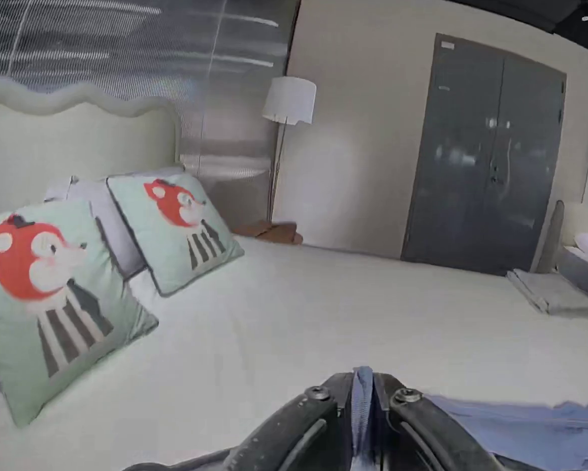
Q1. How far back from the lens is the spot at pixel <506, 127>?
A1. 2054 mm

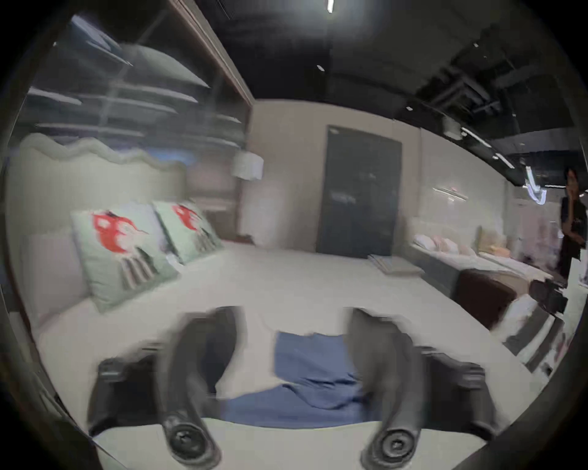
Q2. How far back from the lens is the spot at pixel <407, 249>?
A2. 2552 mm

